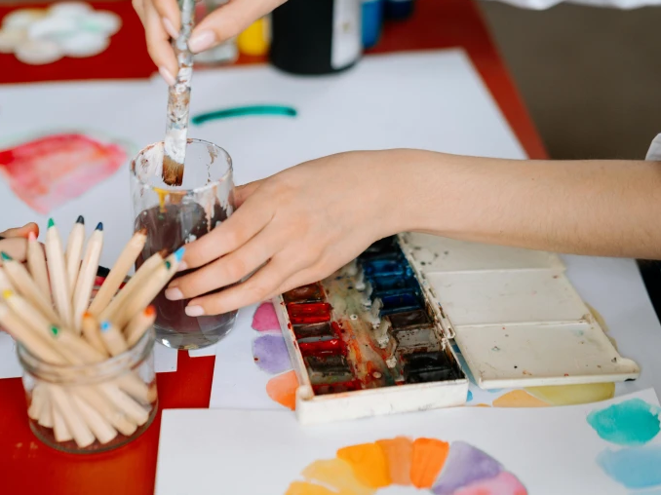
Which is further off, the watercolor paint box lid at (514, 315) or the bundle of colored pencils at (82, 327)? The watercolor paint box lid is the farther one.
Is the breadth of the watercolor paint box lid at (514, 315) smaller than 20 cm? yes
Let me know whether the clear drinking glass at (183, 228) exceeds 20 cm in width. no
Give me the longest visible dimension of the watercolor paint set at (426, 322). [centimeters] Looks like 20.5 cm.
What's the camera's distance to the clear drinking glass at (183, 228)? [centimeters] 75.0 cm from the camera.
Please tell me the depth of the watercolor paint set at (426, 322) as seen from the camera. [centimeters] Estimated at 78.4 cm.
